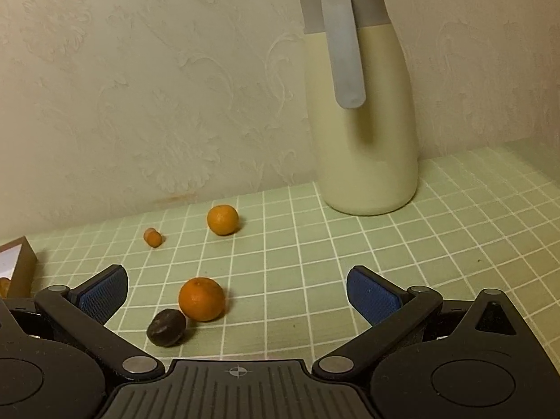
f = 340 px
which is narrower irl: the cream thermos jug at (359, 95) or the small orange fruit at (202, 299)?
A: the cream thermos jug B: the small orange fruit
B
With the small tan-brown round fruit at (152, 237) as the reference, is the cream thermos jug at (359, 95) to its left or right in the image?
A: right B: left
A
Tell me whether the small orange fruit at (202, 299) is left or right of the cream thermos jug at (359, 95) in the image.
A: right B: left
B
